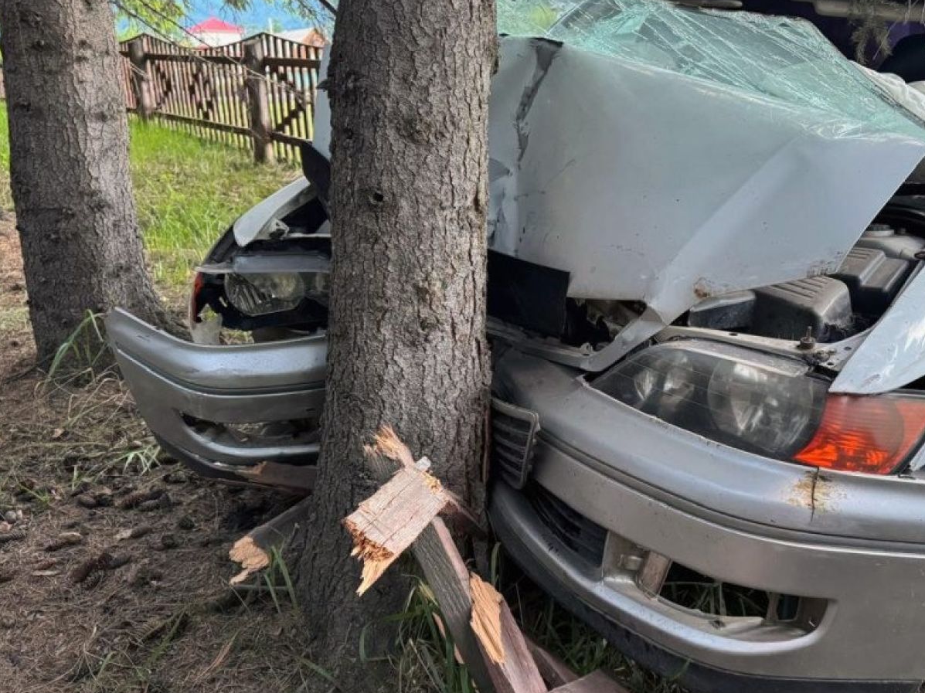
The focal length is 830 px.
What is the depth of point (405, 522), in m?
1.629
